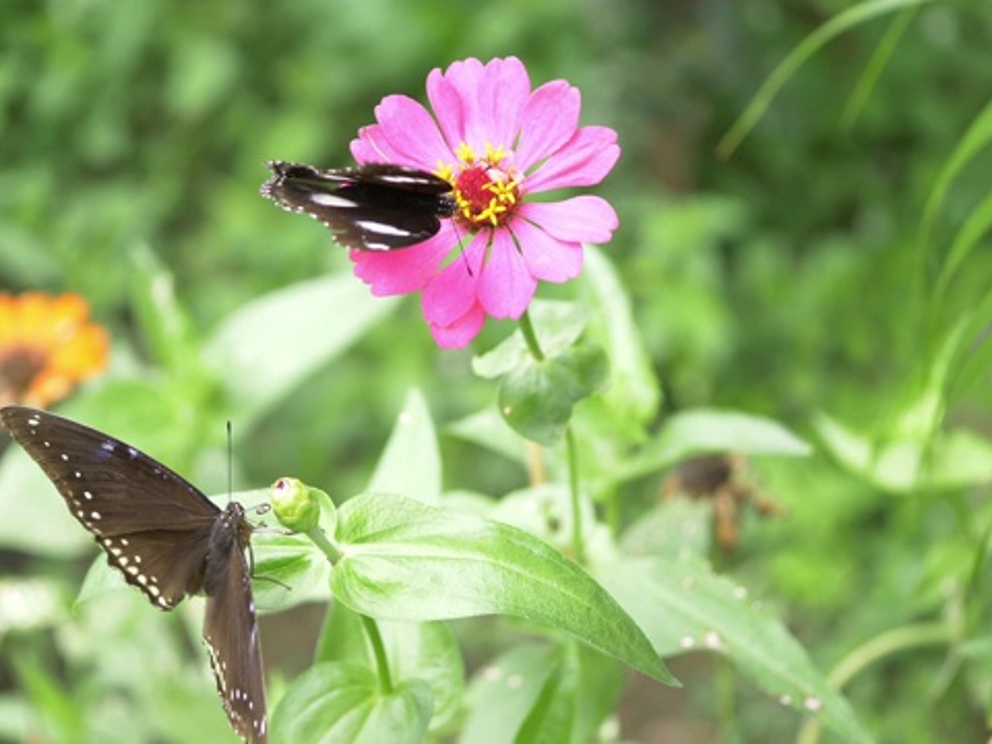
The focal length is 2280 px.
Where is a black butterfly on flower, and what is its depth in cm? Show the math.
Position in the image: (364, 201)
Opposite edges: (261, 187), (453, 213)
Apparent span = √((453 - 261)² + (213 - 187)²) = 194 px
Physical span ≈ 4.0 cm
Depth = focal length × physical span / apparent span = 2280 × 4.0 / 194 = 47.0 cm
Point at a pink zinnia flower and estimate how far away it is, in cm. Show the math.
Position in the image: (490, 193)
Opposite edges: (449, 346), (521, 65)
Apparent span = √((521 - 449)² + (346 - 65)²) = 290 px
Physical span ≈ 6.2 cm
Depth = focal length × physical span / apparent span = 2280 × 6.2 / 290 = 48.7 cm
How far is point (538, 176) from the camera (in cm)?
49.2
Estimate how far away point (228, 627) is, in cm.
48.0
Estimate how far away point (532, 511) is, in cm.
60.1
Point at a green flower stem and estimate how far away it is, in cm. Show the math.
Position in the image: (569, 443)
Opposite edges: (528, 311), (585, 561)
Apparent span = √((585 - 528)² + (561 - 311)²) = 256 px
Physical span ≈ 6.5 cm
Depth = focal length × physical span / apparent span = 2280 × 6.5 / 256 = 57.9 cm
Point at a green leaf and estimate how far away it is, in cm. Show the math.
Position in the image: (472, 577)
Opposite edges: (335, 536), (670, 676)
Apparent span = √((670 - 335)² + (676 - 536)²) = 363 px
Physical span ≈ 7.7 cm
Depth = focal length × physical span / apparent span = 2280 × 7.7 / 363 = 48.4 cm
